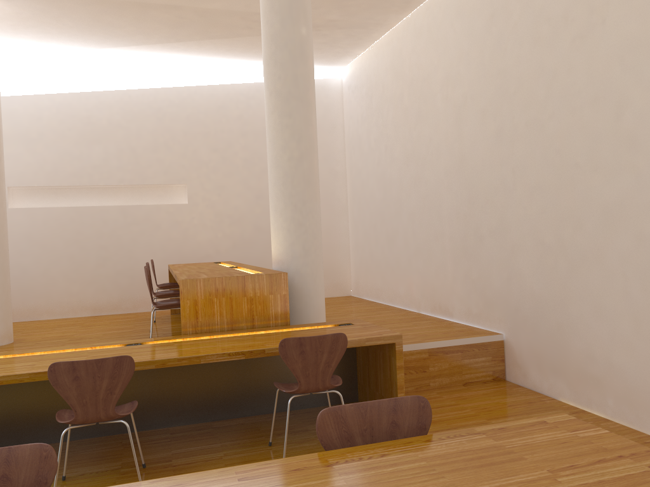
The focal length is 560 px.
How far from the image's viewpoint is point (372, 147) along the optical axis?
23.3ft

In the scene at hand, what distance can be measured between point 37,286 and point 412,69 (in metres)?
5.13

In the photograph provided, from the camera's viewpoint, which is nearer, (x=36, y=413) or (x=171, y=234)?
(x=36, y=413)

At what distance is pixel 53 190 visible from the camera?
7.15m

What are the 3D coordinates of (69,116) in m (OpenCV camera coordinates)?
(-3.18, -1.58, 7.00)

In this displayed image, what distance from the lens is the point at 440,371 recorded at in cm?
440

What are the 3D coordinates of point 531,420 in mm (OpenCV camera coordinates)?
(665, 569, 1812)

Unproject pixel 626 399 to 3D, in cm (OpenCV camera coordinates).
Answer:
(182, 95, 340)

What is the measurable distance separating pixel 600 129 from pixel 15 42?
6.20m

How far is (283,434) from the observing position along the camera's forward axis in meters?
3.53

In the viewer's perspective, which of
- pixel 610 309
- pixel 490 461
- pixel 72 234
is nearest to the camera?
pixel 490 461

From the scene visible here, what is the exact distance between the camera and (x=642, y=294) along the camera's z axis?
3254 mm

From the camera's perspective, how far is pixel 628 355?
11.1ft

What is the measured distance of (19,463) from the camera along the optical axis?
1.52 meters

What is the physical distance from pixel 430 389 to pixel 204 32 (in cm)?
453

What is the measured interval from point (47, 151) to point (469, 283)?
529cm

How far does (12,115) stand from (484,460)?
7.11 m

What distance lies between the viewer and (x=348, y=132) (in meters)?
7.92

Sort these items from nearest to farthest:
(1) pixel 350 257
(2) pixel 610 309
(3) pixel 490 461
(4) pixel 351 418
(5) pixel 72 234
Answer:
(3) pixel 490 461, (4) pixel 351 418, (2) pixel 610 309, (5) pixel 72 234, (1) pixel 350 257

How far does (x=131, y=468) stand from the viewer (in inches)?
122

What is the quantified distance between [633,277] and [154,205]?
5.71 meters

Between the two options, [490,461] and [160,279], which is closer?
[490,461]

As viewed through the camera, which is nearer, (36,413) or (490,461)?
(490,461)
